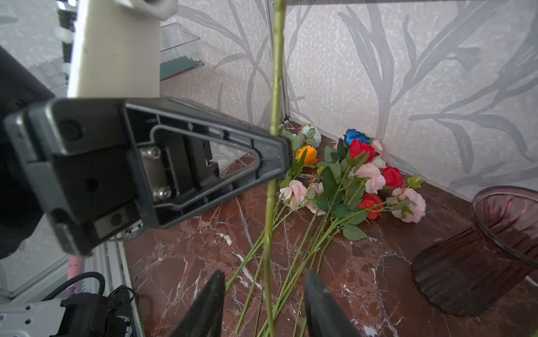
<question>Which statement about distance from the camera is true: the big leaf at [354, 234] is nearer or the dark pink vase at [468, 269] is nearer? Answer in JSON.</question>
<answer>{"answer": "the dark pink vase is nearer"}</answer>
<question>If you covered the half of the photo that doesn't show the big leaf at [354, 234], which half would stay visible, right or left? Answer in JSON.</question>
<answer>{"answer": "right"}</answer>
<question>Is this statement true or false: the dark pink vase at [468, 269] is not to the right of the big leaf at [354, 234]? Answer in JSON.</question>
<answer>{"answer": "false"}</answer>
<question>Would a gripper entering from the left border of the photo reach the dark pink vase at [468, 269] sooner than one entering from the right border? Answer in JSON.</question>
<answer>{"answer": "no"}</answer>
